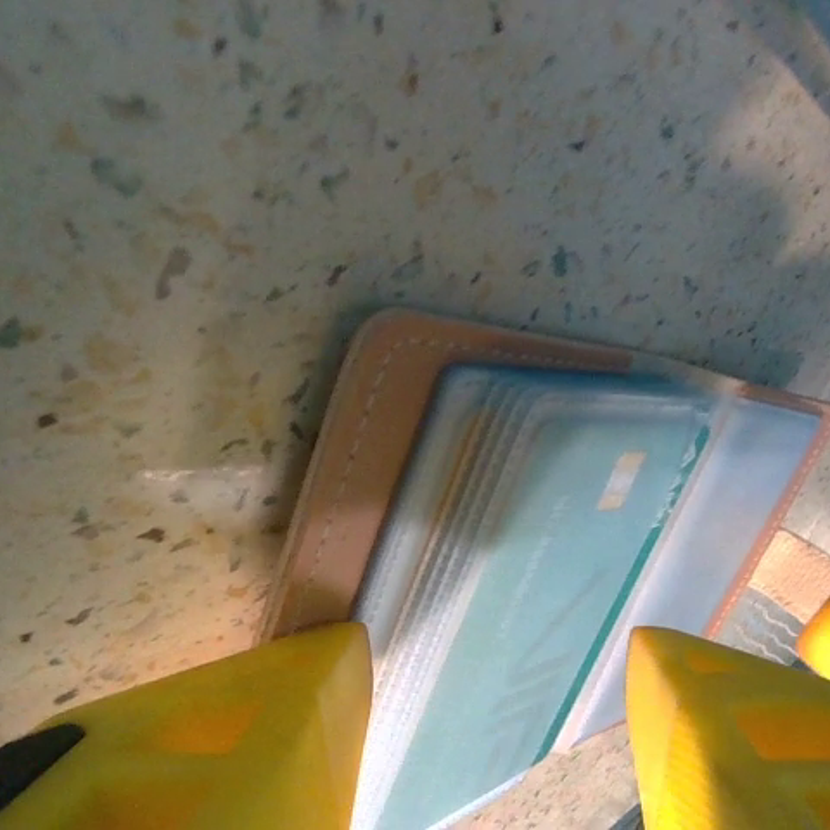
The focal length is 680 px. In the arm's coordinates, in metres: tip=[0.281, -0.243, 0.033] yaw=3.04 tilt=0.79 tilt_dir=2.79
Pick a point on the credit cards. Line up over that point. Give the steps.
Credit cards: pixel (540, 606)
Where the gripper would land: (448, 616)
Error right in the picture: about 0.019 m
Error up in the picture: about -0.012 m
Picture right, in the arm's axes = (cos(yaw), sin(yaw)) = (cos(3.04), sin(3.04)) = (-0.995, 0.101)
Picture up, in the arm's axes = (-sin(yaw), cos(yaw)) = (-0.101, -0.995)
Move = error right * picture right + error up * picture up = 0.019 * (-0.995, 0.101) + (-0.012) * (-0.101, -0.995) = (-0.018, 0.014) m
Goal = tip + move = (0.281, -0.243) + (-0.018, 0.014) = (0.263, -0.229) m
Distance to move = sqrt((-0.018)^2 + 0.014^2) = 0.023 m
Lined up already (within 0.02 m)? 0.023 >= 0.02, so no
